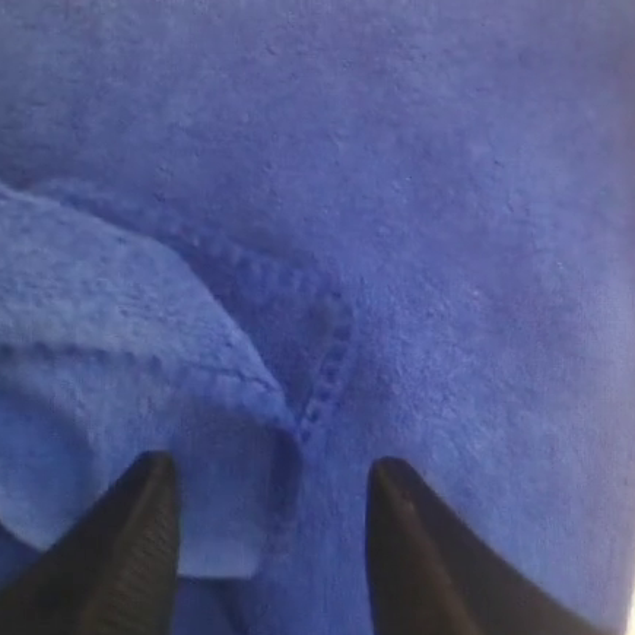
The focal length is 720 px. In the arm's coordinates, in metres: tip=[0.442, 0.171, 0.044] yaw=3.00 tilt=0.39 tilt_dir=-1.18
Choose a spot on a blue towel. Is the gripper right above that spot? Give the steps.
Blue towel: pixel (390, 225)
Where the gripper would land: (288, 479)
Error right in the image ≈ 0.018 m
Error up in the image ≈ 0.051 m
Image right, in the arm's axes = (cos(yaw), sin(yaw)) = (cos(3.00), sin(3.00)) = (-0.990, 0.141)
Image up, in the arm's axes = (-sin(yaw), cos(yaw)) = (-0.141, -0.990)
Move = error right · image right + error up · image up = 0.018 · (-0.990, 0.141) + 0.051 · (-0.141, -0.990) = (-0.025, -0.048) m
New position = tip + move = (0.442, 0.171) + (-0.025, -0.048) = (0.417, 0.123) m
Length of the move = √((-0.025)² + (-0.048)²) = 0.054 m
Lined up (within 0.02 m)? 0.054 ≥ 0.02, so no
